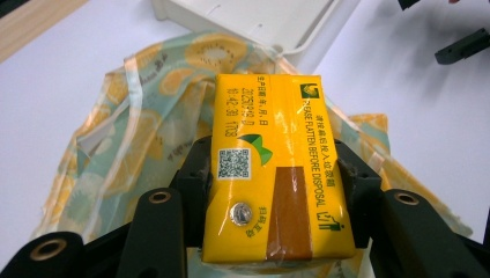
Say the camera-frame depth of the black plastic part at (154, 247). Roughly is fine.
6 centimetres

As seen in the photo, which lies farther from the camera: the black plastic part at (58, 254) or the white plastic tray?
the white plastic tray

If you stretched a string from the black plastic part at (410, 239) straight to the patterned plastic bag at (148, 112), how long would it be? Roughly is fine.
14 centimetres

